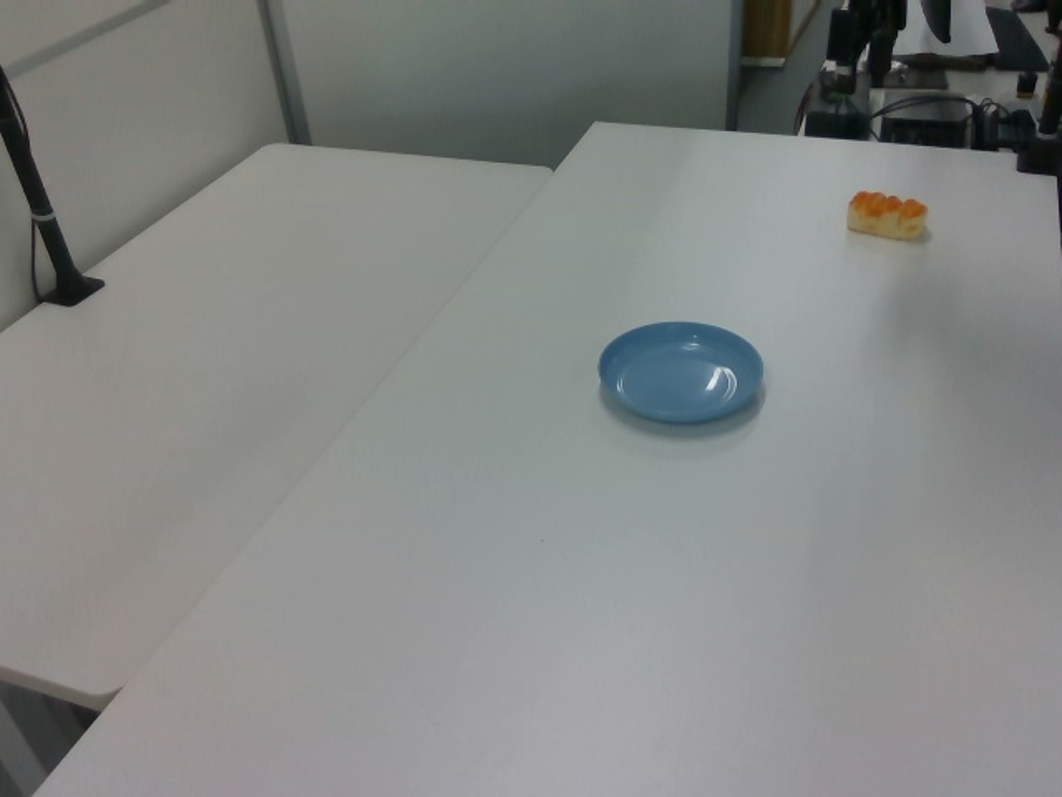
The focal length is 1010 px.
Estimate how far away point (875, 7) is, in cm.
118.4
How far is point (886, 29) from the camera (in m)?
1.230
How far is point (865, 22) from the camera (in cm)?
118.0
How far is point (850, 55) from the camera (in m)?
1.176
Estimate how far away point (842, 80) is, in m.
1.208
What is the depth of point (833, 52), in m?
1.185
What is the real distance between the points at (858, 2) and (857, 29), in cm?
3.4
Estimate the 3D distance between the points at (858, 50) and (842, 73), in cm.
3.1
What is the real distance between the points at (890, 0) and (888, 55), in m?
0.071
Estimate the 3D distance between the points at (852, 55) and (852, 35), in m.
0.029
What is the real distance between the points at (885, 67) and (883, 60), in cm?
0.8
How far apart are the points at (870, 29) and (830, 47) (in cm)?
5.2
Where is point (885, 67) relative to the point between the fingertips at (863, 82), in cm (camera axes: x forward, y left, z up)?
1.7, -3.3, 2.4
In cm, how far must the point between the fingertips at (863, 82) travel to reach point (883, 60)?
4.5
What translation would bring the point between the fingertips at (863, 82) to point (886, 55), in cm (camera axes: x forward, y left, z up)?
0.8, -3.2, 3.6
